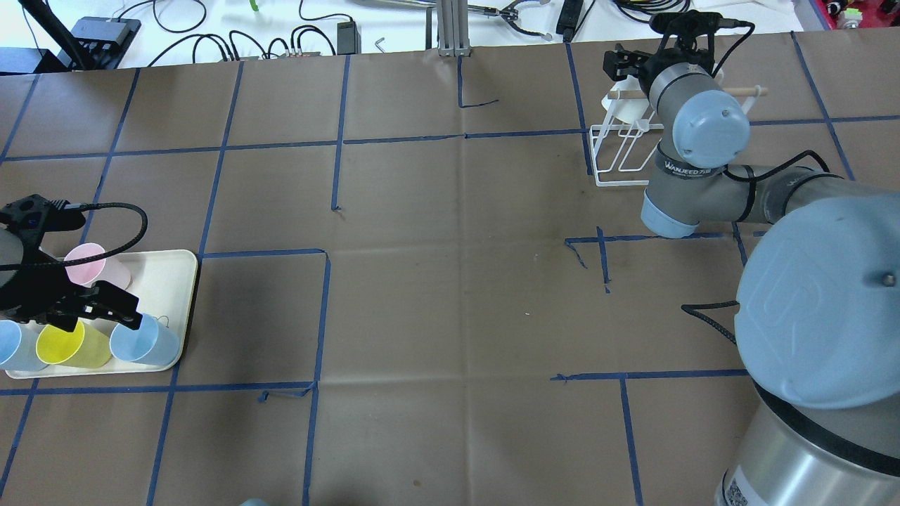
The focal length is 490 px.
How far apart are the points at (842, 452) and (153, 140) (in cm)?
118.7
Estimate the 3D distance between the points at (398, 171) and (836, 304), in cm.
79.1
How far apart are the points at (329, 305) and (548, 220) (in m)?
0.421
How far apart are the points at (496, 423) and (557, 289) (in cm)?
24.4
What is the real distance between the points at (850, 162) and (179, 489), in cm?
127.5
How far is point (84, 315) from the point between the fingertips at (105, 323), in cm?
7.9
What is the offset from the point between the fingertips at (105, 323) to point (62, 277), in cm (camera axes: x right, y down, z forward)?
2.5, -6.7, -10.4
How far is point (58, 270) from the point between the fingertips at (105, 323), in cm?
13.3
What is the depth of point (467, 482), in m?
0.722
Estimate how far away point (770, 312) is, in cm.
29.4
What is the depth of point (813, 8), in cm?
116.9
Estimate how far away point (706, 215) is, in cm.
62.9
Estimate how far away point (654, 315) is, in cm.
81.5
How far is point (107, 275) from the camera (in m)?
0.827
